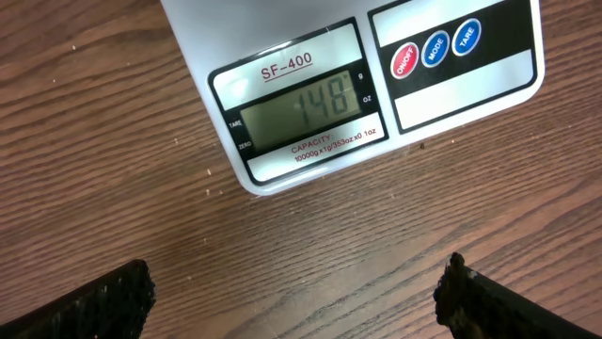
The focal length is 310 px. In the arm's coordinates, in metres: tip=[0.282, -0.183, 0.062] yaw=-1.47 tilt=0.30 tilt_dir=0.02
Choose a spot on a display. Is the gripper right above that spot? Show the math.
Display: at (285, 118)
Going straight down, the gripper lands at: (297, 212)
Offset right in the image ~ -0.006 m
Offset up in the image ~ 0.050 m
Image right, in the arm's axes = (cos(yaw), sin(yaw)) = (cos(-1.47), sin(-1.47)) = (0.101, -0.995)
Image up, in the arm's axes = (-sin(yaw), cos(yaw)) = (0.995, 0.101)
Move = offset right * image right + offset up * image up = -0.006 * (0.101, -0.995) + 0.050 * (0.995, 0.101) = (0.049, 0.011) m
Goal = tip + move = (0.282, -0.183) + (0.049, 0.011) = (0.331, -0.172) m
Distance to move = sqrt(0.049**2 + 0.011**2) = 0.050 m
Lined up (within 0.02 m)? 0.050 >= 0.02, so no
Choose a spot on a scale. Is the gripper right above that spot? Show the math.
Scale: at (335, 79)
Going straight down, the gripper lands at: (297, 212)
Offset right in the image ~ 0.016 m
Offset up in the image ~ 0.067 m
Image right, in the arm's axes = (cos(yaw), sin(yaw)) = (cos(-1.47), sin(-1.47)) = (0.101, -0.995)
Image up, in the arm's axes = (-sin(yaw), cos(yaw)) = (0.995, 0.101)
Move = offset right * image right + offset up * image up = 0.016 * (0.101, -0.995) + 0.067 * (0.995, 0.101) = (0.068, -0.009) m
Goal = tip + move = (0.282, -0.183) + (0.068, -0.009) = (0.350, -0.192) m
Distance to move = sqrt(0.068**2 + (-0.009)**2) = 0.069 m
Lined up (within 0.02 m)? 0.069 >= 0.02, so no
